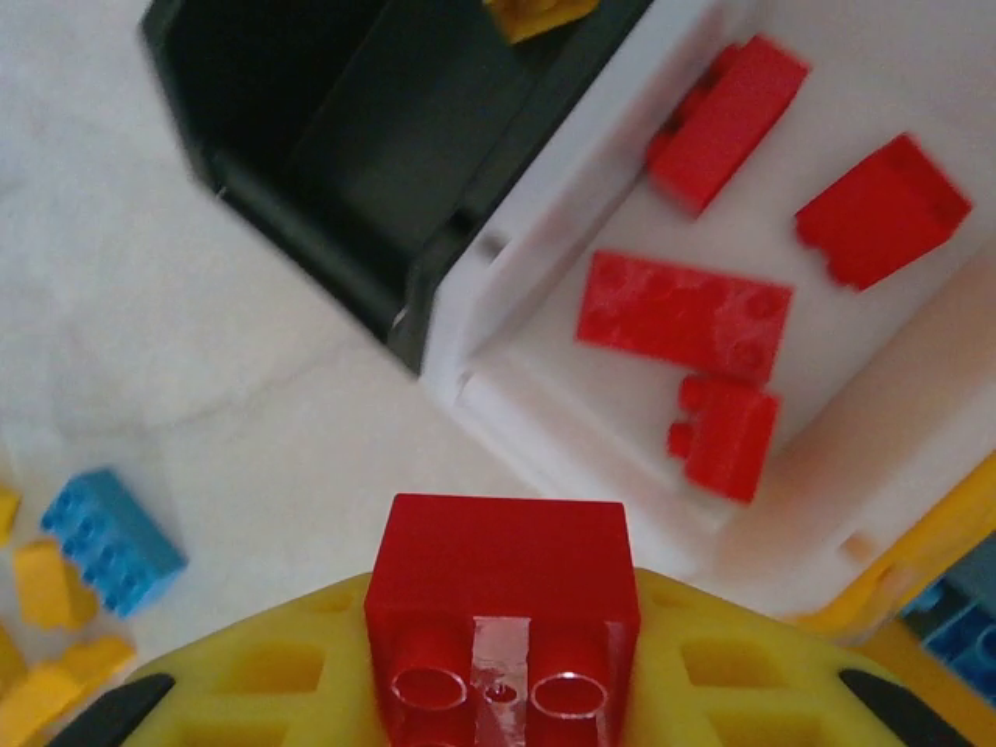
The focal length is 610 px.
To centre the blue brick near (x=126, y=559) by trimming the frame, which side should I trim, left or right?
right
In a horizontally mirrored copy of this shot, the blue brick near (x=126, y=559) sits on which side of the small red lego near (x=894, y=209), right or left?
right
If the camera had to dodge the small red lego near (x=894, y=209), which way should it dodge, left or right?
left
